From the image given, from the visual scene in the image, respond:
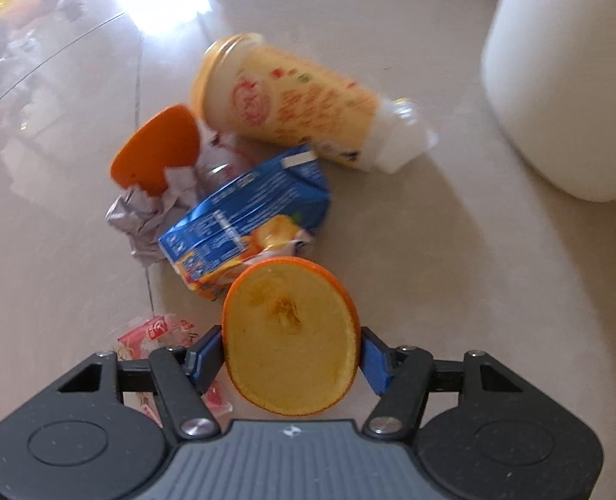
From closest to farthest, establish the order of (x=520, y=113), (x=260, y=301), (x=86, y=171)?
(x=260, y=301) → (x=520, y=113) → (x=86, y=171)

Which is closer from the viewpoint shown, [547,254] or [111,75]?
[547,254]

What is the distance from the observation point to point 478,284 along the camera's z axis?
0.22m

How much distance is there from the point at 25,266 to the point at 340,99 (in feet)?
1.25

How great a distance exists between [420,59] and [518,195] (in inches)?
6.63

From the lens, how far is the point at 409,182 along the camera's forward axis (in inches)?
9.43

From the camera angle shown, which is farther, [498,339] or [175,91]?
[175,91]

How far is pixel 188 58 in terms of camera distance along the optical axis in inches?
11.97

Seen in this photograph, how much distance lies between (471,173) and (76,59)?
1.884 feet

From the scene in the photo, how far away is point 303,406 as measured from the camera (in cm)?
12.2

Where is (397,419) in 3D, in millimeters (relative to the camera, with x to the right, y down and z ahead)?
(21, 38, 62)

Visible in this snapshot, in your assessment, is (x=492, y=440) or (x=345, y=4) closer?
(x=492, y=440)

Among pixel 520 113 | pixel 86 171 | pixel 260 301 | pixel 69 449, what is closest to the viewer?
pixel 69 449

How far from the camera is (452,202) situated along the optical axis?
0.23 meters

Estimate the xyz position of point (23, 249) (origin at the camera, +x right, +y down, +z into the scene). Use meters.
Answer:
(-0.346, -0.004, 0.268)

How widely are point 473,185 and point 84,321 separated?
373 millimetres

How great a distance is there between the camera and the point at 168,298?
0.796 ft

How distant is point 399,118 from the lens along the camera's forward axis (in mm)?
200

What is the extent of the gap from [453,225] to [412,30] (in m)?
0.24

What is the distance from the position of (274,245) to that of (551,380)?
0.26 meters

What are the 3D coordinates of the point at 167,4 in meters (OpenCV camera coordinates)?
(-0.215, -0.391, 0.346)

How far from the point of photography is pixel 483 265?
22.2cm

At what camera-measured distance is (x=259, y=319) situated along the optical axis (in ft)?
0.41
